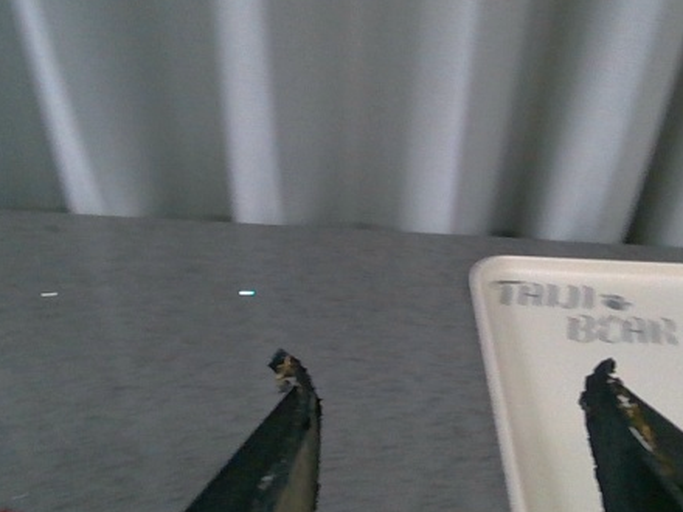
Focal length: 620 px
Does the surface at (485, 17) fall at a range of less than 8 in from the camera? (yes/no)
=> no
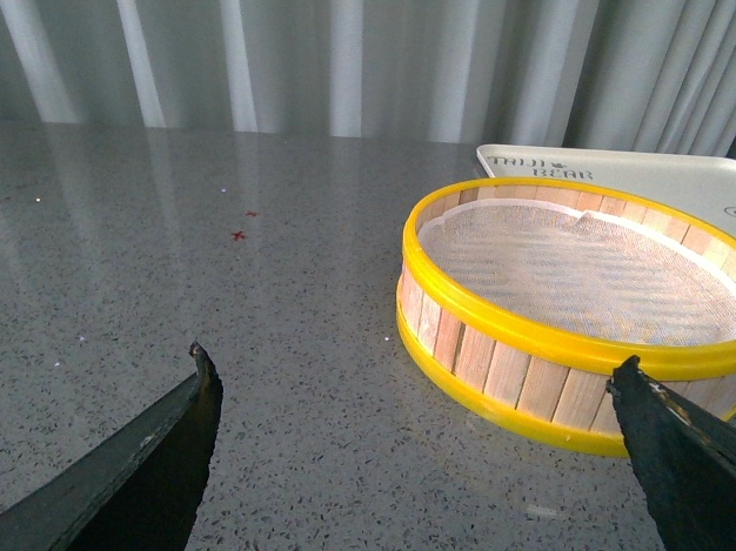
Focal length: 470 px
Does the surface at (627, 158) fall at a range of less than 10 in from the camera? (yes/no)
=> no
